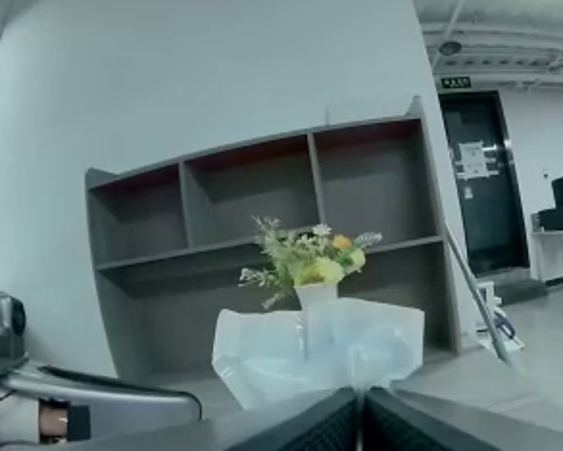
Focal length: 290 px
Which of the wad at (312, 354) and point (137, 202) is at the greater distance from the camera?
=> point (137, 202)
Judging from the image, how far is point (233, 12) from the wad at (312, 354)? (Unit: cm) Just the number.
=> 106.0
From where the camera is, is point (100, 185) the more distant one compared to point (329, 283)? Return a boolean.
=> true
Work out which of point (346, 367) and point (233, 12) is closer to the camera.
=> point (346, 367)
